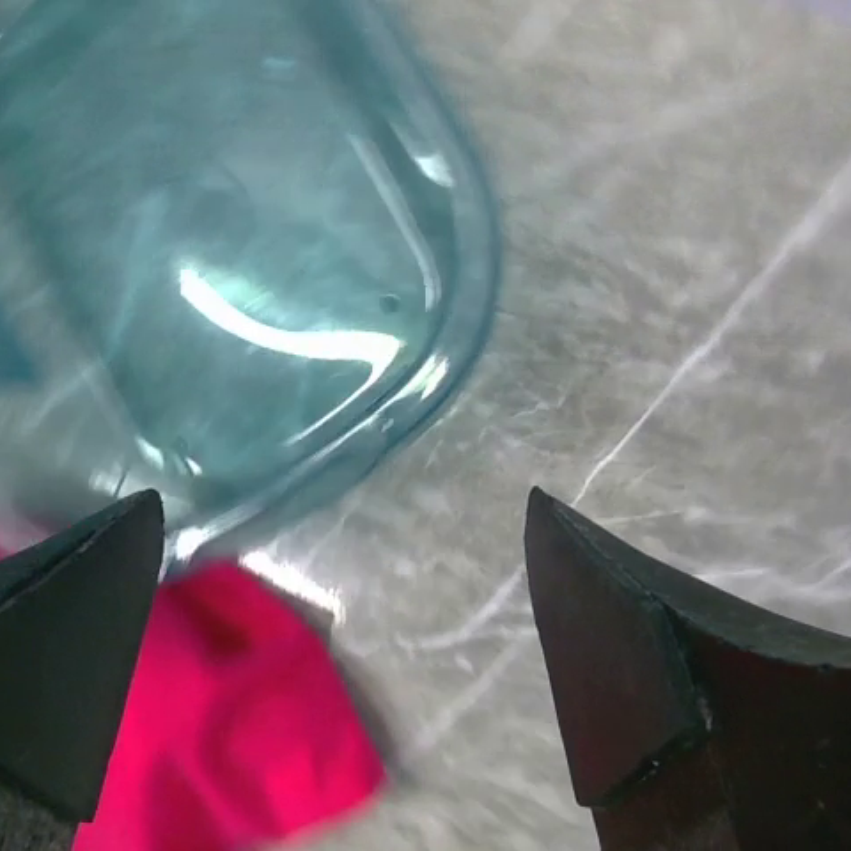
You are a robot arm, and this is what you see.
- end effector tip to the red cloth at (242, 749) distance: 19.4 cm.
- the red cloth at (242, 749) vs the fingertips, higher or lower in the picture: Lower.
